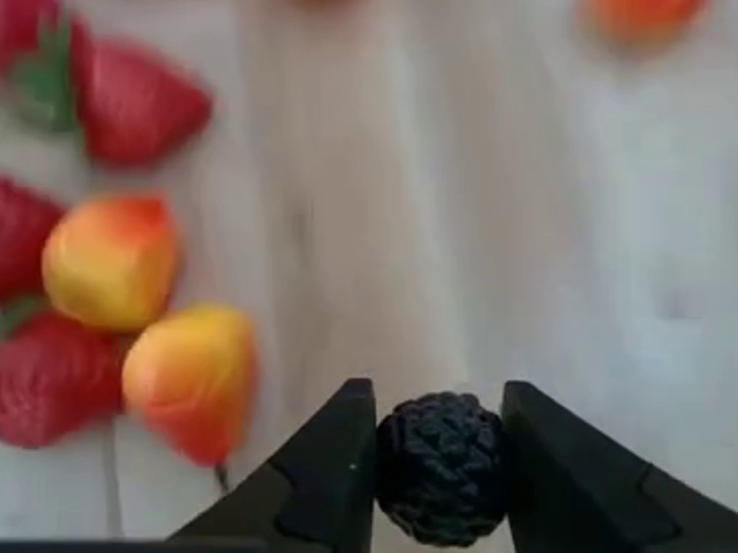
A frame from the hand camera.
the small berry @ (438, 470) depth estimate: 9 centimeters
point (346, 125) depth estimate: 17 centimeters
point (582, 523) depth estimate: 7 centimeters
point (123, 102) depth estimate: 15 centimeters
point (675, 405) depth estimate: 15 centimeters
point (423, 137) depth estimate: 17 centimeters
